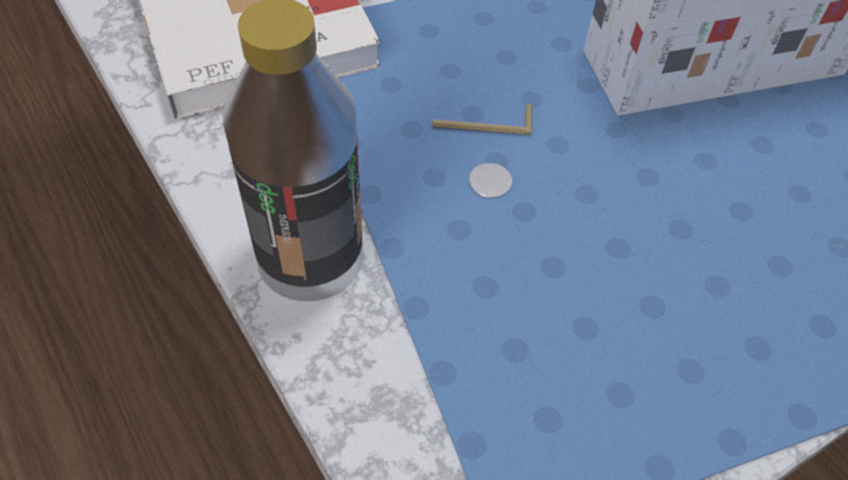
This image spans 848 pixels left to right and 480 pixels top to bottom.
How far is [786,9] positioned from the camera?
0.488 meters

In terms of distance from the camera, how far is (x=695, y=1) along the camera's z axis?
46.4cm

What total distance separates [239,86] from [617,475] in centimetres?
24.6

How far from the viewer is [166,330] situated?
1.121 metres

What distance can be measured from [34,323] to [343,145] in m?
0.907

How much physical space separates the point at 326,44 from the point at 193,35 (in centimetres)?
8.3

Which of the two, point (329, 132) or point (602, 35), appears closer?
point (329, 132)

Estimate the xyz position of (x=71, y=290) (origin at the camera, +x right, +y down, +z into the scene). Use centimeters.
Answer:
(-48.0, 6.9, 115.1)

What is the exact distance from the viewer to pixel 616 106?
0.527m

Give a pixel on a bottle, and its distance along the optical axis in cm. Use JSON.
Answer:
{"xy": [294, 155], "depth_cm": 35.4}

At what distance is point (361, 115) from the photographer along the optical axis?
52.3 centimetres

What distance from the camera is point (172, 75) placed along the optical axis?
508mm

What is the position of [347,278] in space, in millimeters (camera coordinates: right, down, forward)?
(-41, 20, 449)

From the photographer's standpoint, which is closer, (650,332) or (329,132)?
(329,132)

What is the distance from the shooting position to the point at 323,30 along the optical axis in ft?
1.754

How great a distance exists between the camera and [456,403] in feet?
1.364

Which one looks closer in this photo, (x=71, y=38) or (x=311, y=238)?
(x=311, y=238)

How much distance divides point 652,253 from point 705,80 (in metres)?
0.127
